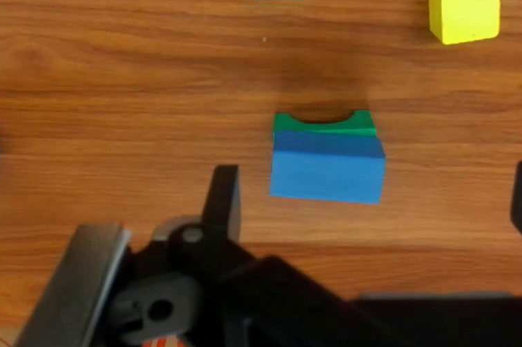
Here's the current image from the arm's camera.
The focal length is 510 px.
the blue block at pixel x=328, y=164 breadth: 37 millimeters
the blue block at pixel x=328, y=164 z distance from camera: 271 millimeters
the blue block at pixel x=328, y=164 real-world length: 60 millimeters
